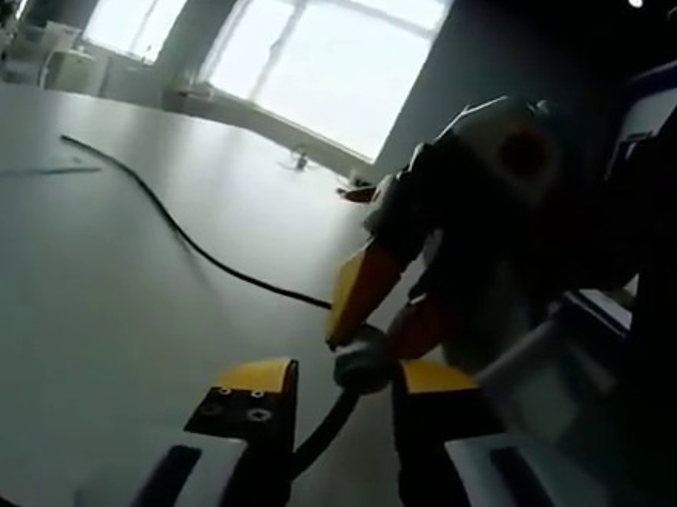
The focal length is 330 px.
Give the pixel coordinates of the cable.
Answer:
(319, 433)

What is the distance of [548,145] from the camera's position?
0.475 feet

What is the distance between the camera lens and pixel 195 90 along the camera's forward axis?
2.234 meters

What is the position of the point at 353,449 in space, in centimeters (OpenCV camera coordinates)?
(1.1, 14.9, 21.5)

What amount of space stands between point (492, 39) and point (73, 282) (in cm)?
266.8

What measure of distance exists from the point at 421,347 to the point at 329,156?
7.571ft

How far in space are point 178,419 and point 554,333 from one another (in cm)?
34.3

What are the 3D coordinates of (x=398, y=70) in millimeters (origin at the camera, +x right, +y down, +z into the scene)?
(448, -1349, 2117)

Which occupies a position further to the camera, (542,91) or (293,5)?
(293,5)

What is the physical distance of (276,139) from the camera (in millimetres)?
2398

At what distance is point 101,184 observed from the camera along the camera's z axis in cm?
36.7

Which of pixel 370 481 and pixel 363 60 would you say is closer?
pixel 370 481

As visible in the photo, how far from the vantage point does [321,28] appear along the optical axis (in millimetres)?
2167

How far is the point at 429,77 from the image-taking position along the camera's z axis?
2.028 metres

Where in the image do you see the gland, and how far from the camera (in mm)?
(364, 364), 123 mm

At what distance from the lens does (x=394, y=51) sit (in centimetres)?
209.1

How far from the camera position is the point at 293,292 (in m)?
0.394

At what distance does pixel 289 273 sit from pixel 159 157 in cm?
41.8

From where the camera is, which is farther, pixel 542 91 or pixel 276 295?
pixel 542 91
